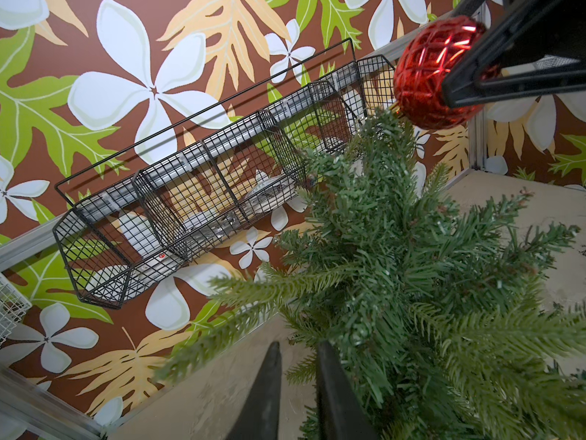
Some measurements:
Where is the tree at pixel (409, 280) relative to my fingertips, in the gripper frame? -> 8.3 cm to the right, 3.6 cm down and 8.3 cm forward.
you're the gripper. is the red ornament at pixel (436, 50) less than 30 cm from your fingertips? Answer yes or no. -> Yes.
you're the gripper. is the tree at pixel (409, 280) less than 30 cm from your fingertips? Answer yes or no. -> Yes.
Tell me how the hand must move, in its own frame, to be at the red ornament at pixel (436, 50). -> 7.1 cm to the right, 10.2 cm up and 8.6 cm forward.
